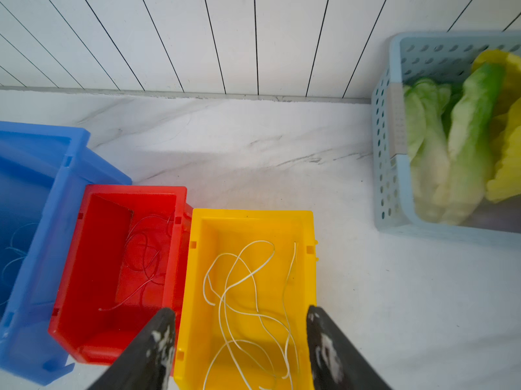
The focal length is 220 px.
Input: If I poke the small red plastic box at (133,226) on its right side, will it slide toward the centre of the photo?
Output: No.
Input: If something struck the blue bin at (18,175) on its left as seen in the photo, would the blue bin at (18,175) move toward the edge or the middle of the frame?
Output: The middle.
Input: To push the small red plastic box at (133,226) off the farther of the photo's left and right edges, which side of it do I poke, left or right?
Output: Left.
